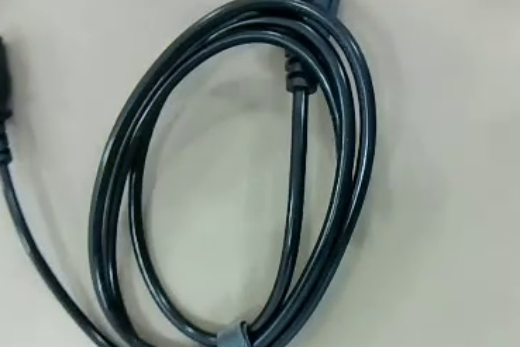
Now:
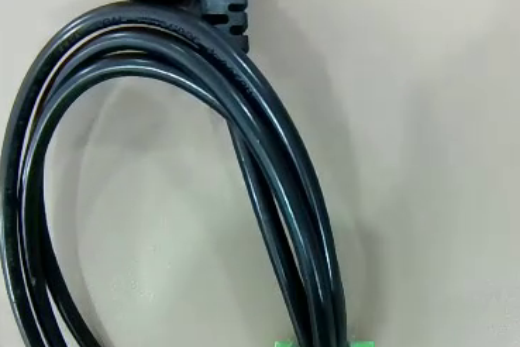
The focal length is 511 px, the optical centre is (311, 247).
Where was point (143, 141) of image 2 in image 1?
[236, 110]
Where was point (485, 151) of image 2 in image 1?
[467, 170]
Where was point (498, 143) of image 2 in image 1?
[477, 166]
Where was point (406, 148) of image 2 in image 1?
[414, 156]
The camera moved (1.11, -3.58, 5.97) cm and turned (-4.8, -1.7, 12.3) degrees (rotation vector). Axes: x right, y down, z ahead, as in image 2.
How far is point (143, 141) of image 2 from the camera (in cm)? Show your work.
Same point in image 1: (236, 110)
Lens distortion: too large to triangulate
Estimated depth: about 14.2 cm
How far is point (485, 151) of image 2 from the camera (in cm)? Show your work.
Same point in image 1: (467, 170)
Lens distortion: too large to triangulate
Estimated depth: about 14.2 cm
